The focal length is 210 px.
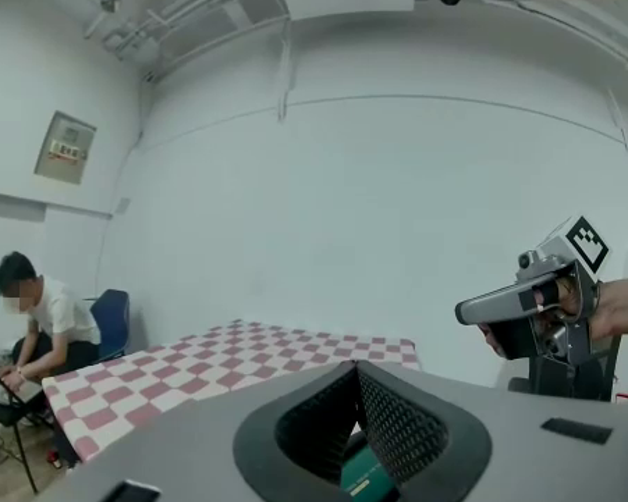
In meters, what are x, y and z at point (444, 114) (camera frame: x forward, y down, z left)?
(0.895, -0.770, -0.686)

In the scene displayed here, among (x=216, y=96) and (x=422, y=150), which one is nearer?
(x=422, y=150)

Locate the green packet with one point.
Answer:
(362,476)

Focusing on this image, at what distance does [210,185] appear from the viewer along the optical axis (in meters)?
1.387

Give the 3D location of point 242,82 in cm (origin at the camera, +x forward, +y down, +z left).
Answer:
(139.3, -129.9, 60.0)

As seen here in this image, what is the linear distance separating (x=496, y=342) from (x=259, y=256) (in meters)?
1.166

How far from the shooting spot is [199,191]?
1.421 meters

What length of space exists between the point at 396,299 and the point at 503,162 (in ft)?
3.084

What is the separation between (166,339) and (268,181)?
1.466m

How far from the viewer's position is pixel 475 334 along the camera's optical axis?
2.635ft

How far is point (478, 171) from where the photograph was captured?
829mm

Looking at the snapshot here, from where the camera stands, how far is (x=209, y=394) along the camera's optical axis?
49.8 centimetres

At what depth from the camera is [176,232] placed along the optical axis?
58.10 inches

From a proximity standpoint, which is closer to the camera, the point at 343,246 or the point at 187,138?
the point at 343,246

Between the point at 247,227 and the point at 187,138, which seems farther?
the point at 187,138

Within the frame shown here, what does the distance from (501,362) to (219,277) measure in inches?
67.25

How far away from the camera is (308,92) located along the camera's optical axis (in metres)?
1.189

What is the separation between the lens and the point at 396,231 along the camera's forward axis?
96.3 centimetres
